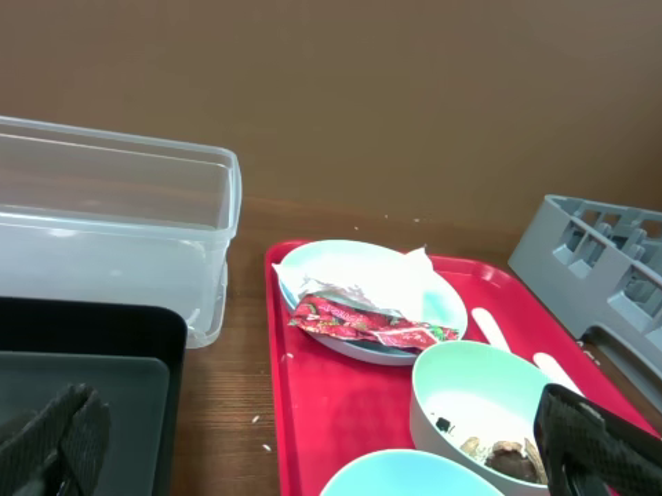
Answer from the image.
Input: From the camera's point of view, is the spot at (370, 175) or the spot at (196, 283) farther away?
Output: the spot at (370, 175)
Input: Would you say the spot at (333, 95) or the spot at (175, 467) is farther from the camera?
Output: the spot at (333, 95)
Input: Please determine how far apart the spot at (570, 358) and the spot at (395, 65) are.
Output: 395 mm
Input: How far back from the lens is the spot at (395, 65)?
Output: 571 mm
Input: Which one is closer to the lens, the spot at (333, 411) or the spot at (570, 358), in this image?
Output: the spot at (333, 411)
